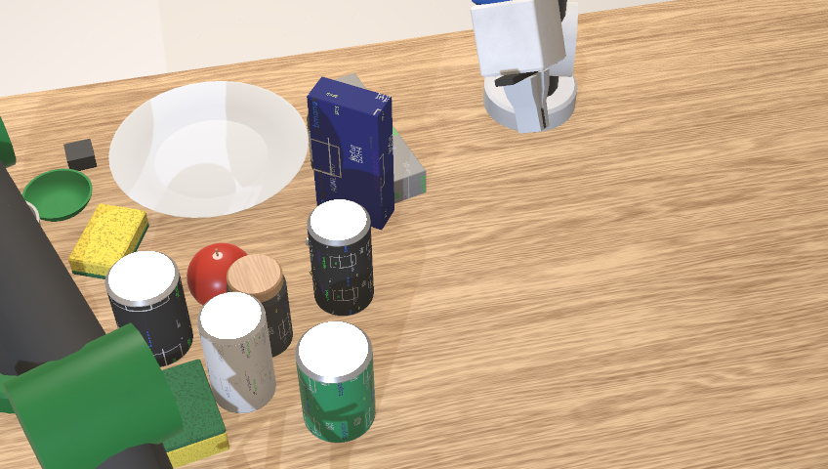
depth of the plate near 208,149: 1.49 m.
lens-to-spot at 807,181 distance: 1.46 m.
the spot at 701,343 distance to camera: 1.29 m.
camera depth of the spot at 232,254: 1.29 m.
farther target (the spot at 627,238, the can near 151,303): The spot at 627,238.
